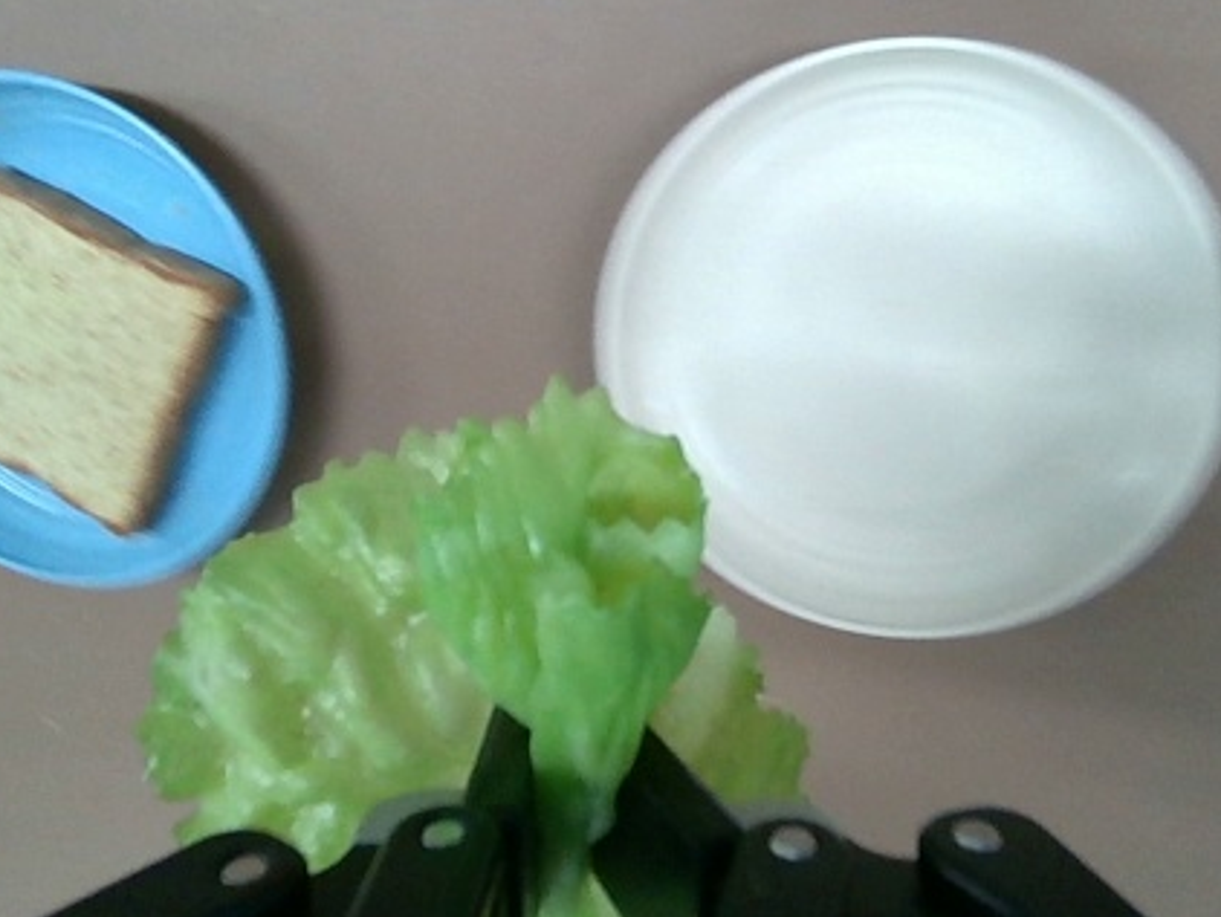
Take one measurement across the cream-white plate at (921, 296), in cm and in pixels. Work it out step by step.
Actual size ≈ 19.8 cm
Edge pixels: (776, 69), (1087, 594)
Size in the image = √((1087 - 776)² + (594 - 69)²) = 610 px
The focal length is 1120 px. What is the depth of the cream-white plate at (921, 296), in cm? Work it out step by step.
Depth = focal length · actual size / size in the image = 1120 · 19.8 / 610 = 36.4 cm
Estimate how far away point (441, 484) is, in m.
0.162
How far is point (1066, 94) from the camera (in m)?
0.333
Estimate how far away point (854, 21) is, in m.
0.361
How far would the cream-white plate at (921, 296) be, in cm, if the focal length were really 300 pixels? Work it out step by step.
Depth = focal length · actual size / size in the image = 300 · 19.8 / 610 = 9.7 cm
